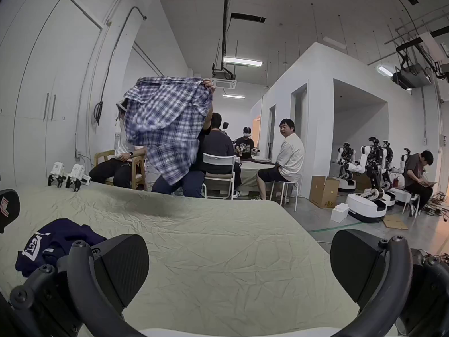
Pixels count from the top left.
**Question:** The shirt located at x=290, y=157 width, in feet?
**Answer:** 1.1 ft

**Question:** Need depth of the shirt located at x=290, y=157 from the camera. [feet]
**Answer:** 6.6 ft

